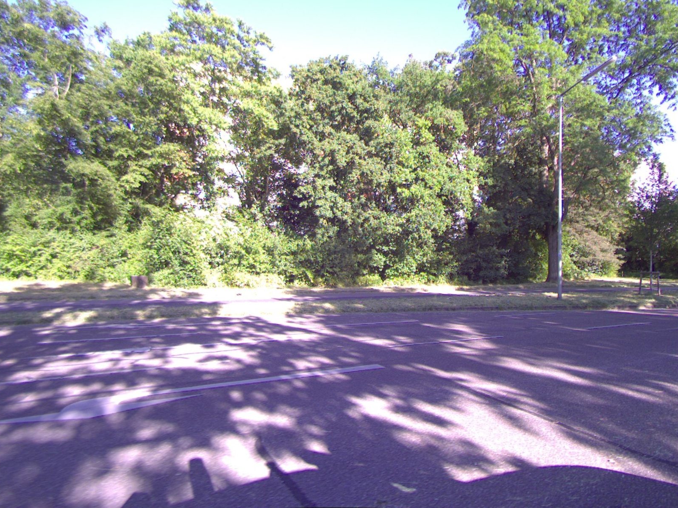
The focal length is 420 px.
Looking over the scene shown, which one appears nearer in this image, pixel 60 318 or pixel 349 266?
pixel 60 318

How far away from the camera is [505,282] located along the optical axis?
82.1 ft

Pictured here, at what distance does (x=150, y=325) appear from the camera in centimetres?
940

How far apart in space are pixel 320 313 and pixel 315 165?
398 inches

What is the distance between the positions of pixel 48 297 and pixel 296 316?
344 inches

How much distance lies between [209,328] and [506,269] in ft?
79.2

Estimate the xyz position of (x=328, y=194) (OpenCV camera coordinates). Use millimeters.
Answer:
(-534, -2901, 21158)

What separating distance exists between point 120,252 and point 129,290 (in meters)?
7.61

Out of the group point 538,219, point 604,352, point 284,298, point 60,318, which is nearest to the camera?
point 604,352

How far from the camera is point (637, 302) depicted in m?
17.9

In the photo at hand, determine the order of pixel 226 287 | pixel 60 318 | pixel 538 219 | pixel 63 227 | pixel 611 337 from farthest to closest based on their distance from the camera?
pixel 538 219
pixel 63 227
pixel 226 287
pixel 60 318
pixel 611 337

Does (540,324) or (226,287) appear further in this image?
(226,287)

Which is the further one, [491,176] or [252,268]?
[491,176]

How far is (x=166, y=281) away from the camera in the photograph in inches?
762

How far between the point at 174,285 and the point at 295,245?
21.2 ft

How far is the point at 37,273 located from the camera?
19.8 metres

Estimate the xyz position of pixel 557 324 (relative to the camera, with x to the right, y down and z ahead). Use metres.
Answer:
(5.38, 1.69, 10.31)

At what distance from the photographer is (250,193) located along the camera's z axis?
29367 mm

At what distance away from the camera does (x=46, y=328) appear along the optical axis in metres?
8.82

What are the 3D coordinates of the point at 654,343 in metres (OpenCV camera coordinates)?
(5.95, 1.62, 7.91)

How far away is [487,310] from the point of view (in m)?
13.7

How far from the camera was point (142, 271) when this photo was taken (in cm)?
2024

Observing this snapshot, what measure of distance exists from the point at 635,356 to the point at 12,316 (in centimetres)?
1318
